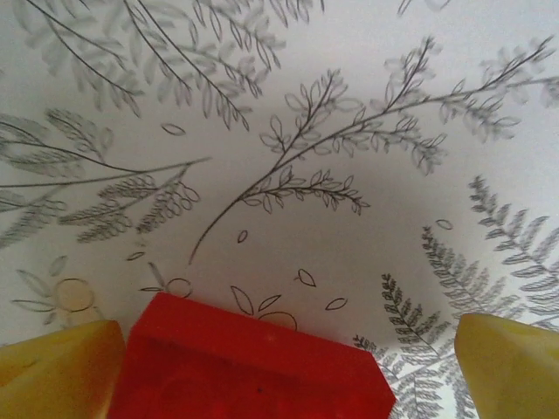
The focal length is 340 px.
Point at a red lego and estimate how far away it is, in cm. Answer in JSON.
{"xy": [201, 361], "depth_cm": 7.7}
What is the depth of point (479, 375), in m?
0.083
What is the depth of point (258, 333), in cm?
9.1
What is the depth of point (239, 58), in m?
0.086
